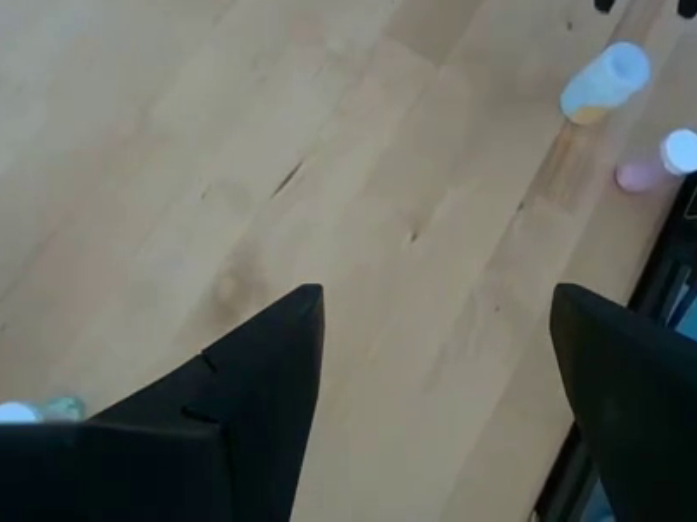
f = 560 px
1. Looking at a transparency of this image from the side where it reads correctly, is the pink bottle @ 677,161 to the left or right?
Right.
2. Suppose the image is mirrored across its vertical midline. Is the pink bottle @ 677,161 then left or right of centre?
Left.
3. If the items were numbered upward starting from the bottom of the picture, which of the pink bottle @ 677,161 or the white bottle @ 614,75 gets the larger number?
The white bottle.
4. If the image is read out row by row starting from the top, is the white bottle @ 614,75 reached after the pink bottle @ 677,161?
No.
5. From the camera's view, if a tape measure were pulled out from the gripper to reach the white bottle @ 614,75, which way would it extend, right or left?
Right.
